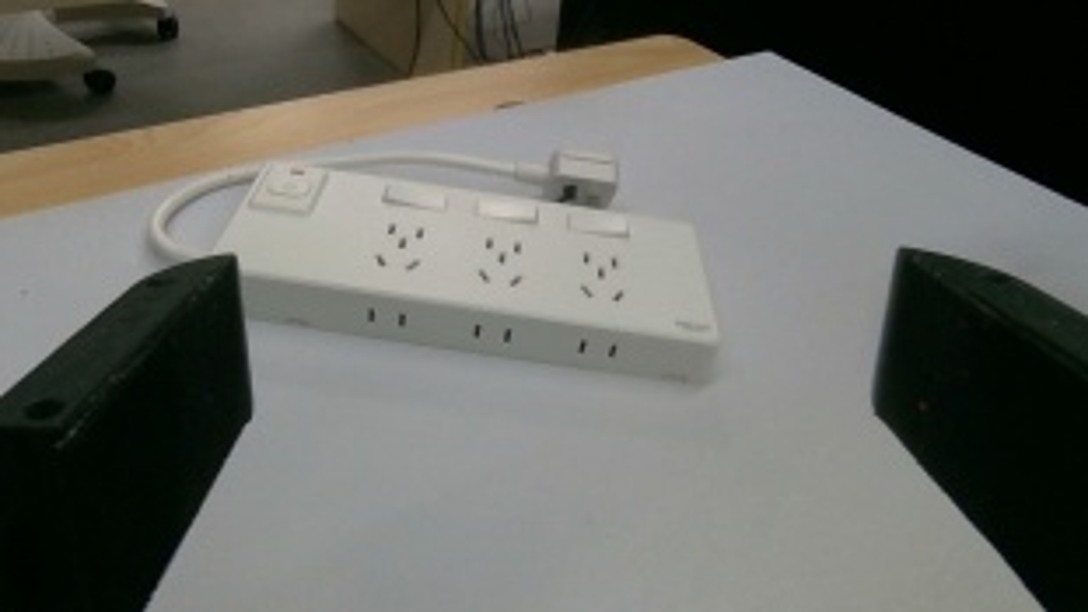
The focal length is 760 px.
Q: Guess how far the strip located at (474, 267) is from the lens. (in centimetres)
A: Estimated at 32.6 cm.
